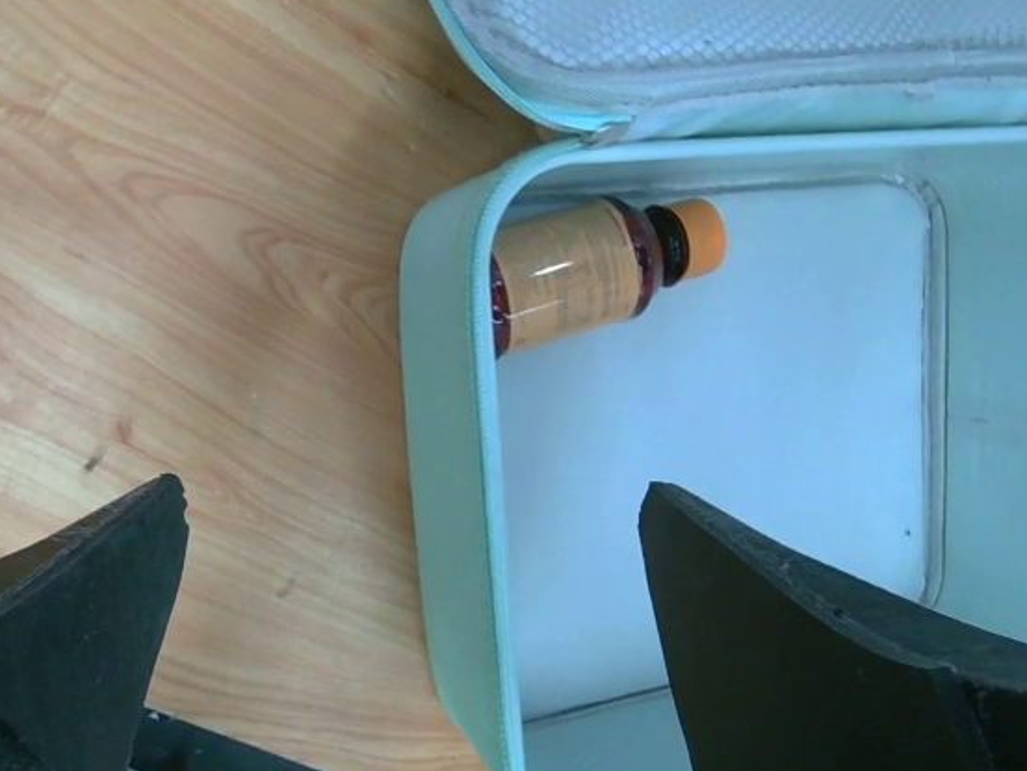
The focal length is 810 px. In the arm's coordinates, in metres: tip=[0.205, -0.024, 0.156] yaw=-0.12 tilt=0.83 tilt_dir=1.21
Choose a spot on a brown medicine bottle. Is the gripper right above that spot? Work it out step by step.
Brown medicine bottle: at (587, 259)
Where the gripper would land: (308, 417)
Offset right in the picture: about 0.083 m
Offset up in the picture: about 0.056 m
Picture right, in the arm's axes = (cos(yaw), sin(yaw)) = (cos(-0.12), sin(-0.12)) = (0.993, -0.120)
Picture up, in the arm's axes = (-sin(yaw), cos(yaw)) = (0.120, 0.993)
Move = offset right * picture right + offset up * picture up = 0.083 * (0.993, -0.120) + 0.056 * (0.120, 0.993) = (0.089, 0.046) m
Goal = tip + move = (0.205, -0.024) + (0.089, 0.046) = (0.294, 0.022) m
Length of the move = sqrt(0.089^2 + 0.046^2) = 0.100 m
Lined up (within 0.02 m)? 0.100 >= 0.02, so no
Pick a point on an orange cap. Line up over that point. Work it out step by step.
Orange cap: at (697, 212)
Where the gripper would land: (308, 417)
Offset right in the picture: about 0.131 m
Offset up in the picture: about 0.075 m
Picture right, in the arm's axes = (cos(yaw), sin(yaw)) = (cos(-0.12), sin(-0.12)) = (0.993, -0.120)
Picture up, in the arm's axes = (-sin(yaw), cos(yaw)) = (0.120, 0.993)
Move = offset right * picture right + offset up * picture up = 0.131 * (0.993, -0.120) + 0.075 * (0.120, 0.993) = (0.139, 0.059) m
Goal = tip + move = (0.205, -0.024) + (0.139, 0.059) = (0.344, 0.035) m
Length of the move = sqrt(0.139^2 + 0.059^2) = 0.151 m
Lined up to begin with (within 0.02 m)? 0.151 >= 0.02, so no
